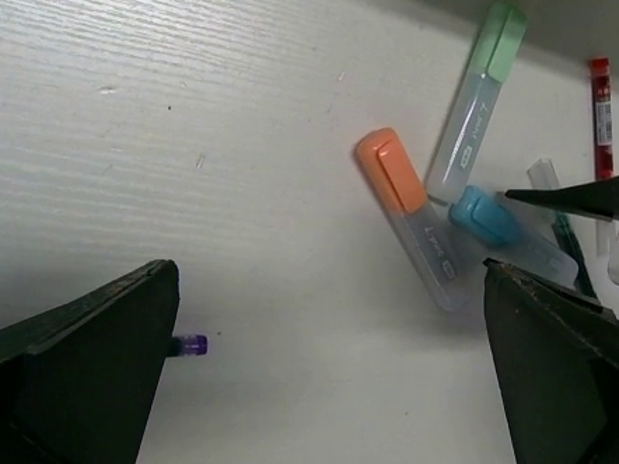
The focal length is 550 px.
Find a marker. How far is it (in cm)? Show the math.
Pixel: (381, 154)
Endpoints: (395, 230), (433, 211)
Size in pixels = sqrt((433 - 395)^2 + (230 - 211)^2) = 42 px
Real size: about 2.3 cm
Depth = focal length * real size / size in pixels = 550 * 2.3 / 42 = 30.1 cm
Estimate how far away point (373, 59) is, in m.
0.285
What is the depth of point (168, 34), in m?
0.235
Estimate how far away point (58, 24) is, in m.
0.214
